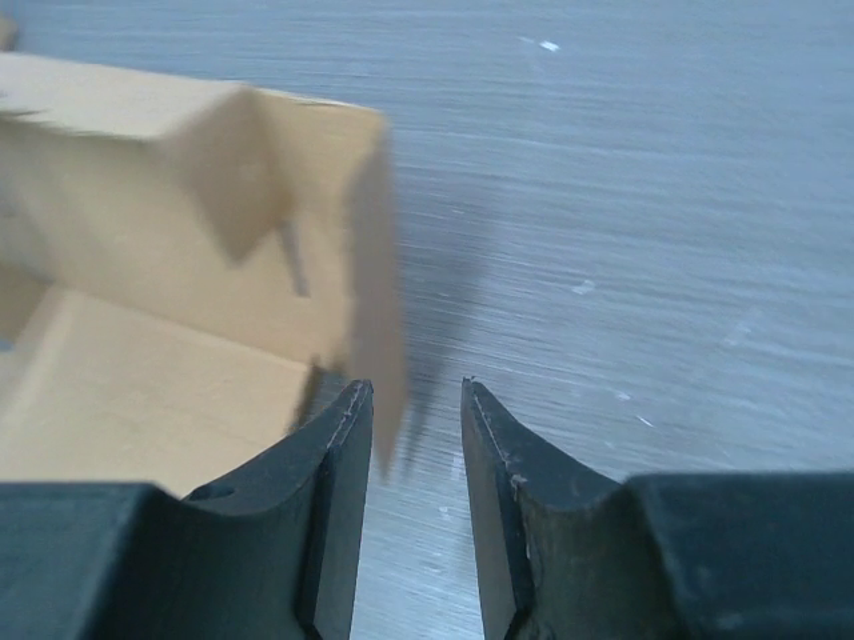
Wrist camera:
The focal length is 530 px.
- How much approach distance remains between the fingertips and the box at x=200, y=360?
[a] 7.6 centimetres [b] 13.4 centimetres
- [b] 13.4 centimetres
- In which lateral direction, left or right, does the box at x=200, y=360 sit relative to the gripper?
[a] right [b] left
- [b] left
